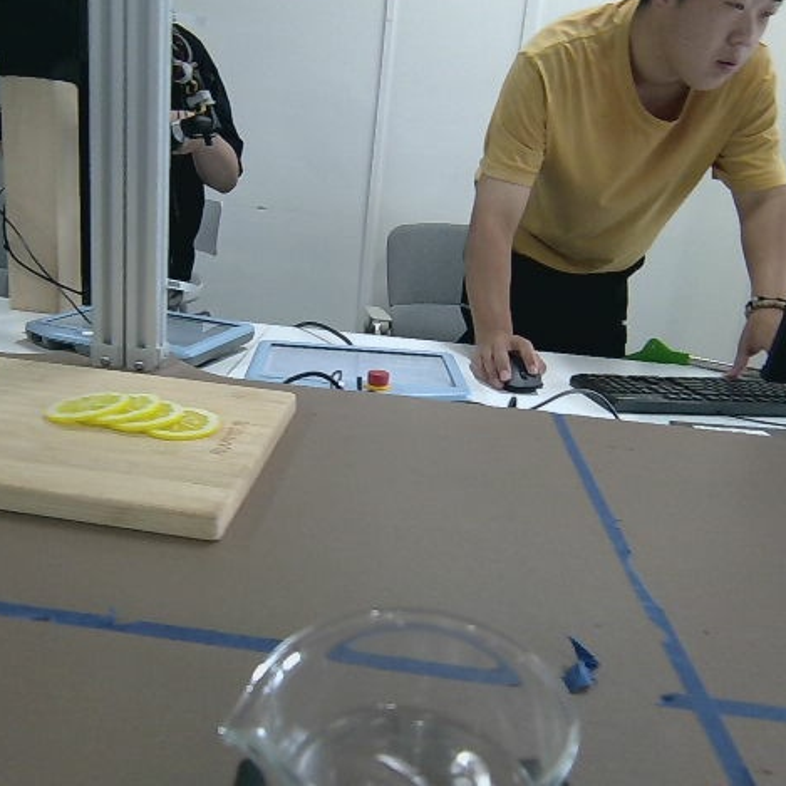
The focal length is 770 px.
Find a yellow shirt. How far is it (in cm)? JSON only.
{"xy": [607, 170], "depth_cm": 140.2}
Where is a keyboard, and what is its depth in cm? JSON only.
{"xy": [634, 393], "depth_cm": 111.4}
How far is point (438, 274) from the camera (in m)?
2.369
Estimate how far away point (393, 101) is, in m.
2.442
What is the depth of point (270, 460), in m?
0.558
